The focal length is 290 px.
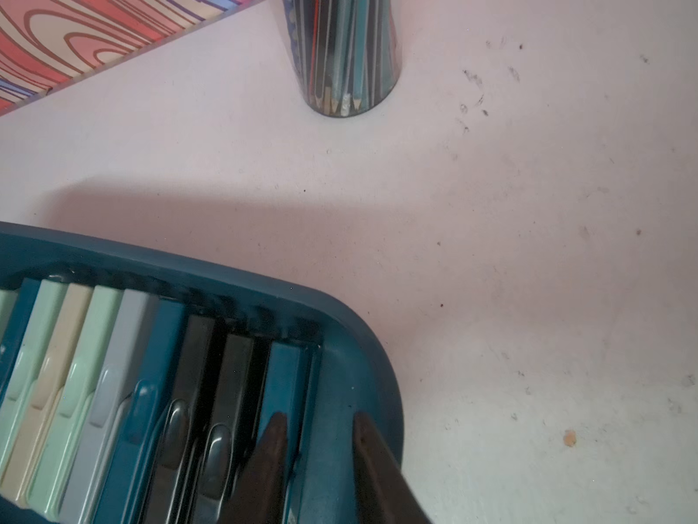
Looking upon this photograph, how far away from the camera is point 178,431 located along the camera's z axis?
0.530 feet

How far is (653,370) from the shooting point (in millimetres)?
170

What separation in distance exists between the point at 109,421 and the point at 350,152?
0.771 feet

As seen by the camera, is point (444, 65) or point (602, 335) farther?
point (444, 65)

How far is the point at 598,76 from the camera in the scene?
8.36 inches

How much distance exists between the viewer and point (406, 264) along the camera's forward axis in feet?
0.659

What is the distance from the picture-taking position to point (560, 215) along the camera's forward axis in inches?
7.67

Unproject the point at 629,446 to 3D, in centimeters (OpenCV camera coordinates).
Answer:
(14.1, 8.7, 16.5)

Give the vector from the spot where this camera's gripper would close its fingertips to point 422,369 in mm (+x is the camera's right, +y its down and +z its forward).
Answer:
(53, 11, 91)

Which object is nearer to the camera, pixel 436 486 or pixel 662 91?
pixel 436 486

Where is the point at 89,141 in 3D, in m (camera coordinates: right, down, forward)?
(-0.270, -0.117, 0.278)

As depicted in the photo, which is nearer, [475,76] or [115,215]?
[475,76]

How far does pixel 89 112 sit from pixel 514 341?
434mm

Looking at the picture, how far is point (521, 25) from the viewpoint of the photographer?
0.754ft

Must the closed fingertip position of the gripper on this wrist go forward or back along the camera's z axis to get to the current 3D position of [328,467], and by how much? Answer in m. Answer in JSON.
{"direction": "forward", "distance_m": 0.084}

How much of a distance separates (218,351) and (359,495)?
0.122 metres

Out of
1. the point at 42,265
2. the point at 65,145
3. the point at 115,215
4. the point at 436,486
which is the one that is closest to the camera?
the point at 436,486

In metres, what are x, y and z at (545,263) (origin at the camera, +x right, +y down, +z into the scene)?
(0.117, 0.001, 0.189)

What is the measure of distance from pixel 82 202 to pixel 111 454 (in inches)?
8.69

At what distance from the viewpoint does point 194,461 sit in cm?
16.0

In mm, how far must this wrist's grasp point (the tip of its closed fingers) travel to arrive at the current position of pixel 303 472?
107

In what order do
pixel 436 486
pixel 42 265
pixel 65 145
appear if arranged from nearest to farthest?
pixel 436 486
pixel 42 265
pixel 65 145

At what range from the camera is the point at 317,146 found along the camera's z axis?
23.2 cm

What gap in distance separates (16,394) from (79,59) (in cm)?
34.6

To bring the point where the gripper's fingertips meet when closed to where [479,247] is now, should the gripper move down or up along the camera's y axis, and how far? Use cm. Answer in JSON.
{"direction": "up", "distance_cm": 5.9}

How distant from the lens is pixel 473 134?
215 mm

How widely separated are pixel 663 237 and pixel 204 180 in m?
0.311
